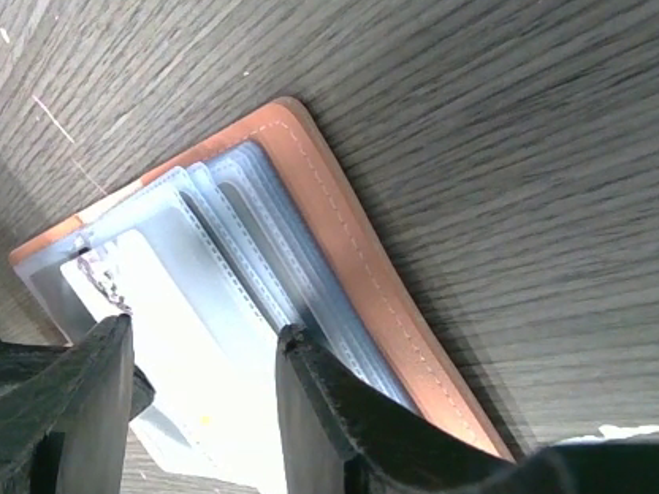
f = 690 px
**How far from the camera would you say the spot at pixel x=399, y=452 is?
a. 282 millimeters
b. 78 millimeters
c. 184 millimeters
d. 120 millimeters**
b

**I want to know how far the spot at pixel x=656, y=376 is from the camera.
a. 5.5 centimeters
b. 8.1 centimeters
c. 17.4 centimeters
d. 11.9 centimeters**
d

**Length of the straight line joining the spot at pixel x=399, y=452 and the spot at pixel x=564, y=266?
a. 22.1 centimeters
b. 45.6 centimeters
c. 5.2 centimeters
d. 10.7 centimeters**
c

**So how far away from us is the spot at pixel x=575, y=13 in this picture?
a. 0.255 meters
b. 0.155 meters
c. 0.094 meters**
c

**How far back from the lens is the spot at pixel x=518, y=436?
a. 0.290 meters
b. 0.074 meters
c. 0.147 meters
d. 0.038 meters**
c

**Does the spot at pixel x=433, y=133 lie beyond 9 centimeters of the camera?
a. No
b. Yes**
b

